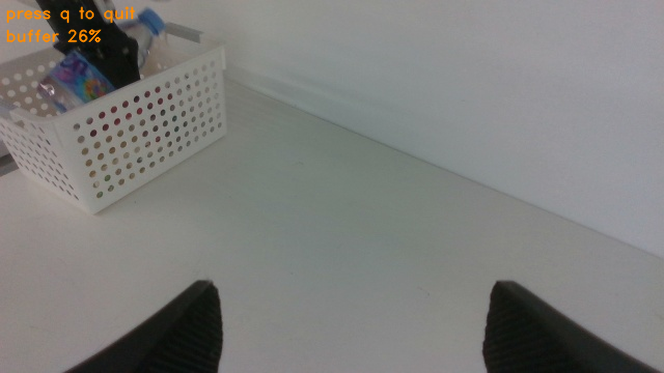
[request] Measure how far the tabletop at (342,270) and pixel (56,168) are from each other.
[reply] 35 cm
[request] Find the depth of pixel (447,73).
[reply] 60 cm
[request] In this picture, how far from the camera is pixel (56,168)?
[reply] 55 cm
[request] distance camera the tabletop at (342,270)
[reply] 53 cm
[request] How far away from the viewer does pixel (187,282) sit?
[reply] 52 cm
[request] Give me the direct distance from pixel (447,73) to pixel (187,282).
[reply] 40 cm
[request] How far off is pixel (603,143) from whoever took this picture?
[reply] 52 cm
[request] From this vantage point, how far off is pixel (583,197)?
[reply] 57 cm
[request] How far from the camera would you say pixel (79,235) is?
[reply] 58 cm
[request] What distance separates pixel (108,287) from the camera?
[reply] 52 cm
